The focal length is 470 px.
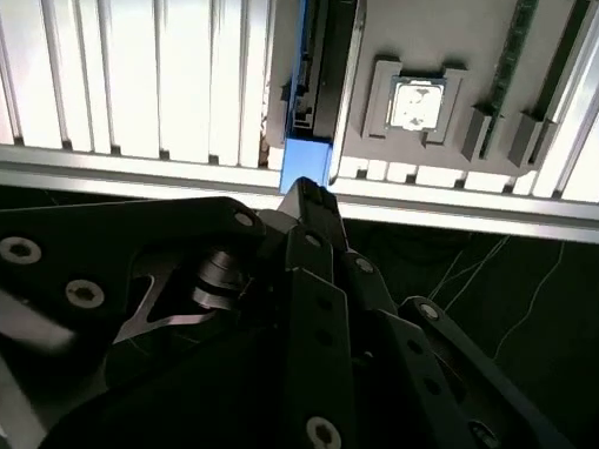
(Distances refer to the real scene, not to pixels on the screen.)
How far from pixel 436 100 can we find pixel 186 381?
1.003 ft

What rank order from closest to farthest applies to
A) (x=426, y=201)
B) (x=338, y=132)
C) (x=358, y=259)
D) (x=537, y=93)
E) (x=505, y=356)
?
(x=358, y=259), (x=338, y=132), (x=537, y=93), (x=426, y=201), (x=505, y=356)

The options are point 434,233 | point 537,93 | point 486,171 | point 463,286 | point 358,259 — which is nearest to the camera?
point 358,259

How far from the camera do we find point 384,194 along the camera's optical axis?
1.281ft

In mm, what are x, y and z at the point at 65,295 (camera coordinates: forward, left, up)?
(69, 36, -11)

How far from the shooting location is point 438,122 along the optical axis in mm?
342

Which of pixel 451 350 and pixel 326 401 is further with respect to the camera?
pixel 451 350

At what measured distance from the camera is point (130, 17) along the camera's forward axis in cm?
32.4

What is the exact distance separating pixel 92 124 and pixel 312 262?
12.24 inches

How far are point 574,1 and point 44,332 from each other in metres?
0.365

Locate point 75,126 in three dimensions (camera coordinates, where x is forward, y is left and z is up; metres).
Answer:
(0.361, 0.177, 0.078)

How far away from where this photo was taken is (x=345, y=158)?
14.64 inches

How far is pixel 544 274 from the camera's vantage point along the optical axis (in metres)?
1.440

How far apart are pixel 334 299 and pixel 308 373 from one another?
0.027 metres

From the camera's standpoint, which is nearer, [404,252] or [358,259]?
[358,259]

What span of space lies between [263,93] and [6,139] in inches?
8.37

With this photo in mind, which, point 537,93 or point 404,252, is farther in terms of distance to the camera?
point 404,252

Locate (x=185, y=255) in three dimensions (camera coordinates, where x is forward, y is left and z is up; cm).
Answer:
(10.2, 2.5, -0.7)

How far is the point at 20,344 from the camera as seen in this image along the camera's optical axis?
6.8cm

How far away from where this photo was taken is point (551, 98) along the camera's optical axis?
1.080ft

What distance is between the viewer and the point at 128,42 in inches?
13.08

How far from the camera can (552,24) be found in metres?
0.320
